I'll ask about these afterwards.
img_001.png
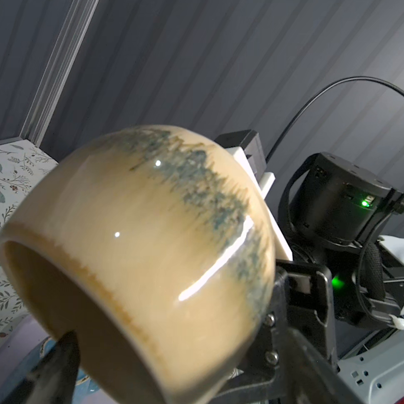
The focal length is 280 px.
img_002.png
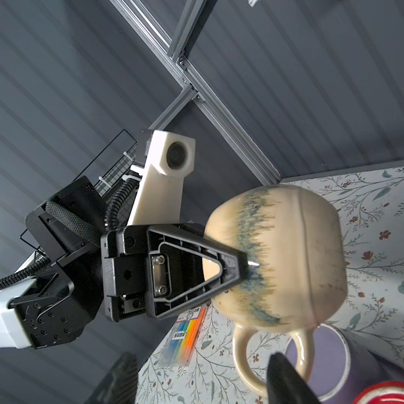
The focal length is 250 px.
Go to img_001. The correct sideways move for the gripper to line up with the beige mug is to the left.
